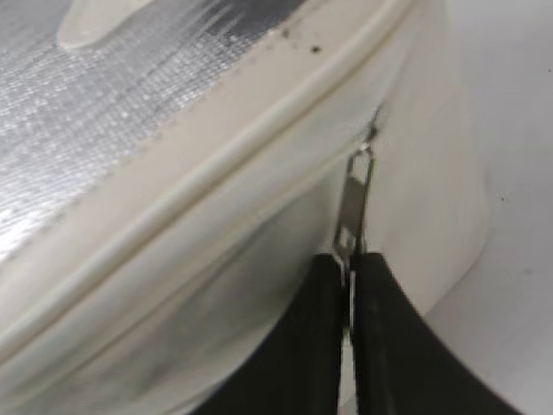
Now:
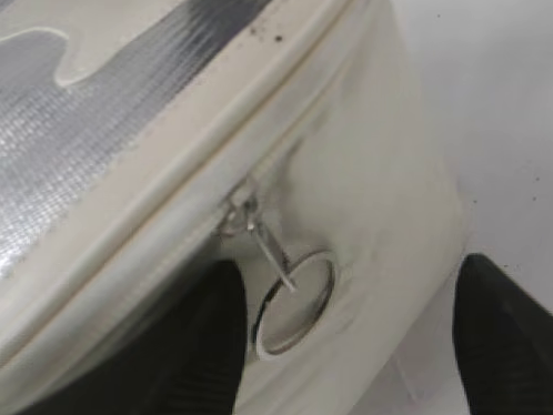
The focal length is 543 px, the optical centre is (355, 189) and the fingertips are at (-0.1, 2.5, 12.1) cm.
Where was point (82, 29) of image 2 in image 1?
out of view
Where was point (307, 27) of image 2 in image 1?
[351, 44]
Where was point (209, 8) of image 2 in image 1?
out of view
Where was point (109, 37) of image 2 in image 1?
out of view
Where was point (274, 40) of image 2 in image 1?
[311, 50]
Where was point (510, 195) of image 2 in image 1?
[541, 198]
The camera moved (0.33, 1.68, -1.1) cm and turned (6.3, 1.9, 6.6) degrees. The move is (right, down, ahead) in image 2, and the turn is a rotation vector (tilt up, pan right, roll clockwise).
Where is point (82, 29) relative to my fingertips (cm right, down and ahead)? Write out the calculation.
Match in image 1: out of view, so can't triangulate
Depth by eye ≈ 14.4 cm
Right of the camera = (x − centre x) × depth ÷ focal length = (82 − 355) × 14.4 ÷ 543 = -7.2 cm
Down from the camera = (y − centre y) × depth ÷ focal length = (29 − 189) × 14.4 ÷ 543 = -4.2 cm
From the fingertips = (right, down, depth) − fingertips = (-7.2, -4.2, 14.4) − (-0.1, 2.5, 12.1) = (-7.1, -6.7, 2.3) cm
Would the fingertips close on that exact spot? no
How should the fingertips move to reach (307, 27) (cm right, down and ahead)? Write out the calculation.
Match in image 1: (351, 44)
Lens distortion: small
Corrected for the turn = (351, 44) rotated by (-6.3, -1.9, -6.6) degrees = (320, 109)
Disparity in y = 109 − 27 = 82 px
Pixels from centre = 109 − 189 = -80 px
Depth = (focal length × move down − pixels from centre × move ahead) ÷ disparity = (543 × 1.68 − (-80) × (-1.1)) ÷ 82 = (912.24 − 88) ÷ 82 = 824.24 ÷ 82 = 10.1 cm
Right of the camera = (x − centre x) × depth ÷ focal length = (307 − 355) × 10.1 ÷ 543 = -0.9 cm
Down from the camera = (y − centre y) × depth ÷ focal length = (27 − 189) × 10.1 ÷ 543 = -3.0 cm
From the fingertips = (right, down, depth) − fingertips = (-0.9, -3.0, 10.1) − (-0.1, 2.5, 12.1) = (-0.8, -5.5, -2.0) cm
Would the fingertips close on that exact spot? no
